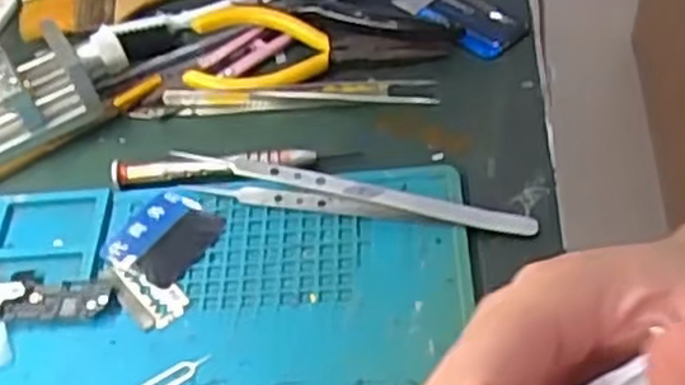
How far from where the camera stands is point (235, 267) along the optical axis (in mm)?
363

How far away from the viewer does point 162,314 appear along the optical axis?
34.9cm

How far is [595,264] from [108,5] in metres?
0.35

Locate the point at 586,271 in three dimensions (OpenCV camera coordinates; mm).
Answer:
(64, 21, 225)

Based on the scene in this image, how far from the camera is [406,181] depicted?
0.38 m

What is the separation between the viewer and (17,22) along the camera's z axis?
1.626 feet

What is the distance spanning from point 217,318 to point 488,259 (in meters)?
0.11

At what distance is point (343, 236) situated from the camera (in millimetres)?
367

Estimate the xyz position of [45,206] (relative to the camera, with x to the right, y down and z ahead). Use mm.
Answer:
(-137, 7, 395)

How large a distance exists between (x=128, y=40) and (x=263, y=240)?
0.512 ft

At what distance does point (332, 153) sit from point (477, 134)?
6.7 cm

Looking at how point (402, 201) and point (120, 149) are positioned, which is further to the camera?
point (120, 149)

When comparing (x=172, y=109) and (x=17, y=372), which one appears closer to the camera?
(x=17, y=372)

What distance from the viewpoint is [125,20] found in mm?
468

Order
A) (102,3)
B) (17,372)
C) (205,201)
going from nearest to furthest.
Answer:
(17,372) < (205,201) < (102,3)

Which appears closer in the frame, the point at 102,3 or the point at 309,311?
the point at 309,311

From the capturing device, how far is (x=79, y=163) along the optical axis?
1.357 feet

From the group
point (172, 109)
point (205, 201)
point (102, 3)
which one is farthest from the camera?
point (102, 3)

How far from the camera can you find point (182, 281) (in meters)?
0.36

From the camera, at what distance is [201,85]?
43.1 centimetres

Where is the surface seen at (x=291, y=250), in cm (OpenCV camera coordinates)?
(-2.2, 2.5, 36.5)

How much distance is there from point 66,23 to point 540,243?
0.30 metres

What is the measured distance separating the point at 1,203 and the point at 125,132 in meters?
0.07
